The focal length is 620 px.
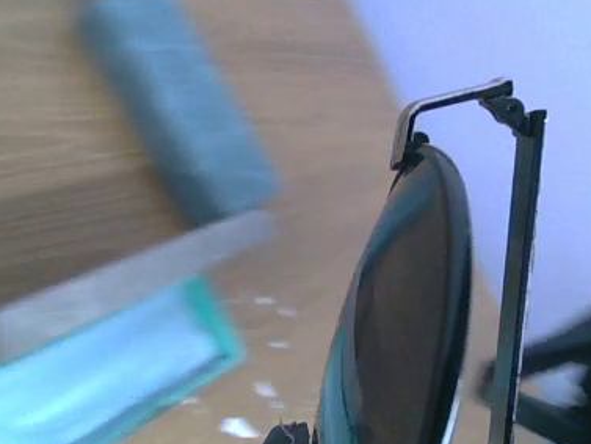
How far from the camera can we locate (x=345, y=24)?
68.6 centimetres

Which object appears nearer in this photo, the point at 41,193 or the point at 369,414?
the point at 369,414

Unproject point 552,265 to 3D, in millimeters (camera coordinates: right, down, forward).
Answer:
(302, 52, 707)

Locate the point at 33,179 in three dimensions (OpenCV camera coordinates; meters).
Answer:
(-0.139, -0.022, 0.333)

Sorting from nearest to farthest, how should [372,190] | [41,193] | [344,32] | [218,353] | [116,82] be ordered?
[41,193] < [218,353] < [116,82] < [372,190] < [344,32]

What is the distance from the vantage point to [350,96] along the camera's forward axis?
0.628m

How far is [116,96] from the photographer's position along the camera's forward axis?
15.70 inches

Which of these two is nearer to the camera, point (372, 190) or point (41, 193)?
point (41, 193)

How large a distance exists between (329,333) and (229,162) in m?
0.150

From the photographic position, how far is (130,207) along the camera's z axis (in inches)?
14.64

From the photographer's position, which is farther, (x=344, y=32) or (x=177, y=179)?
(x=344, y=32)

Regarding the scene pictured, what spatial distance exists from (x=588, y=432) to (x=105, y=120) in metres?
0.313

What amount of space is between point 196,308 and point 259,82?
22.8 cm

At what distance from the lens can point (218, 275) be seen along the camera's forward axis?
400mm

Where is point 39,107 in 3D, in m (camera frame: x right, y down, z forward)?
(-0.144, -0.065, 0.354)

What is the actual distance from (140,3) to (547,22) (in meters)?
0.468

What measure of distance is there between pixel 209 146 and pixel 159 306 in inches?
4.14

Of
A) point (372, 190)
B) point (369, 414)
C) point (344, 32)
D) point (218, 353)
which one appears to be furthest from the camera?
point (344, 32)

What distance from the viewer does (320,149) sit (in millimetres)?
547

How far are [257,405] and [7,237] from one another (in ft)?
0.575

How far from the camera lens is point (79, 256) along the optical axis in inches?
13.13

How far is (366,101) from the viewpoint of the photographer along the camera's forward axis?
0.648 metres

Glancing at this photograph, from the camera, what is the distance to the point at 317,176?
528 mm
